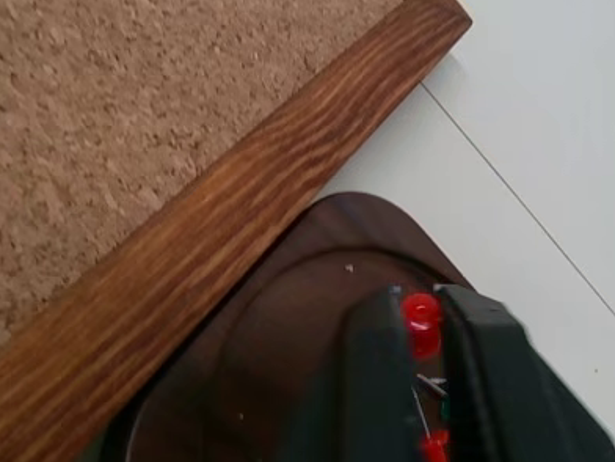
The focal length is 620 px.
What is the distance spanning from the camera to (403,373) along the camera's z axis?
70mm

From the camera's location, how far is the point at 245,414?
0.111 metres

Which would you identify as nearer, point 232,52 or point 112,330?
point 112,330

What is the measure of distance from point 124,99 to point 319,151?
0.040 m

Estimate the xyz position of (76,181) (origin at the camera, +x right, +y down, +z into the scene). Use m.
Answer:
(-0.038, -0.008, 0.105)

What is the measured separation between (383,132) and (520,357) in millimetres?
110

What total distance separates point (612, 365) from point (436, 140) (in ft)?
0.324

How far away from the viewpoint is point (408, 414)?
0.065m

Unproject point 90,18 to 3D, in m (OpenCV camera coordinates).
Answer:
(-0.039, -0.039, 0.116)

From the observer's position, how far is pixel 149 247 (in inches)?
4.15

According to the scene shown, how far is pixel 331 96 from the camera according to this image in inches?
5.55

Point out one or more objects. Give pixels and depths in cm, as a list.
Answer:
- red-headed pushpin (419, 321): 9.4 cm
- small dark reddish-brown tray (198, 456): 10.2 cm

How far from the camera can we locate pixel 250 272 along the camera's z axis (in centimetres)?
11.9

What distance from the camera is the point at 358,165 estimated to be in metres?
0.164

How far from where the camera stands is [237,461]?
4.22 inches

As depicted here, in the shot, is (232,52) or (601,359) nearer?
(232,52)

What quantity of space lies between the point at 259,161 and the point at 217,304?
1.17 inches

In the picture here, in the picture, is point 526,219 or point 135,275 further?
point 526,219
